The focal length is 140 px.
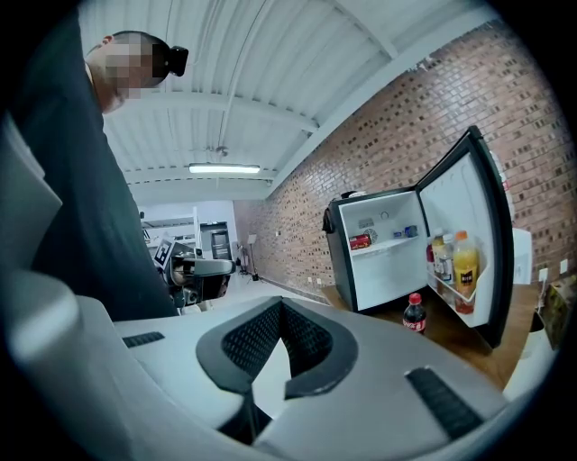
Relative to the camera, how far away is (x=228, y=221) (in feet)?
18.879

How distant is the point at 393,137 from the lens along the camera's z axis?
3.299 ft

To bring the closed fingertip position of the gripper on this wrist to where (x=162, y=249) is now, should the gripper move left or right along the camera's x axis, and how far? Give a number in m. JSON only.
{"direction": "left", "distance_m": 0.256}

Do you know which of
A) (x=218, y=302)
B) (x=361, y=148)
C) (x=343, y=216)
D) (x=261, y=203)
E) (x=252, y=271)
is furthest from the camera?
(x=252, y=271)

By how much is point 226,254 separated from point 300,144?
5.273m

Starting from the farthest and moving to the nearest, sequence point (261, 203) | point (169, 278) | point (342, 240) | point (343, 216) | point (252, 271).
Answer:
point (252, 271) → point (261, 203) → point (343, 216) → point (342, 240) → point (169, 278)

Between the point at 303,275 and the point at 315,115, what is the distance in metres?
2.889

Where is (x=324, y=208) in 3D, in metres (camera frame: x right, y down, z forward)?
(0.552, -0.289, 1.997)

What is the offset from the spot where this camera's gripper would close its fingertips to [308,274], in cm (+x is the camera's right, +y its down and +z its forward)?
(41.3, 83.3, 238.0)

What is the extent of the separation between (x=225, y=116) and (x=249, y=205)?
4129mm

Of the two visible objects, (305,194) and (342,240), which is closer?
(342,240)

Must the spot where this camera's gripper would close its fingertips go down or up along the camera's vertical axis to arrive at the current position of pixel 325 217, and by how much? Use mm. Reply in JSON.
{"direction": "up", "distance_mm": 103}

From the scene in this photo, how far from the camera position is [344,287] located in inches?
22.45

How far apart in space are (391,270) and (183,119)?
2702mm

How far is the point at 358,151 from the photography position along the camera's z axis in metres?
1.385

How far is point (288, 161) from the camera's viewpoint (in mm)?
2893

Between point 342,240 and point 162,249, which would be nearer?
point 162,249

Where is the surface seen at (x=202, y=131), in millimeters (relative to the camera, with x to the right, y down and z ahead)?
(-1283, -1449, 1607)

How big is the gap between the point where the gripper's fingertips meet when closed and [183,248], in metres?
0.264

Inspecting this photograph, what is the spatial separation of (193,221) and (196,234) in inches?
26.22

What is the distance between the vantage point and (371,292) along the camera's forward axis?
0.576 m

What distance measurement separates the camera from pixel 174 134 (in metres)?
1.439

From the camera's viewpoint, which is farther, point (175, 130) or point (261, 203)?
point (261, 203)

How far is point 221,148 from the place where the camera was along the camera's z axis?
1.689m

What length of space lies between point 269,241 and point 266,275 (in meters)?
1.363

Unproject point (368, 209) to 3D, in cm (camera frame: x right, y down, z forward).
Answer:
(42.1, -9.5, 64.5)

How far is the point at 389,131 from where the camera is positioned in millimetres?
1021
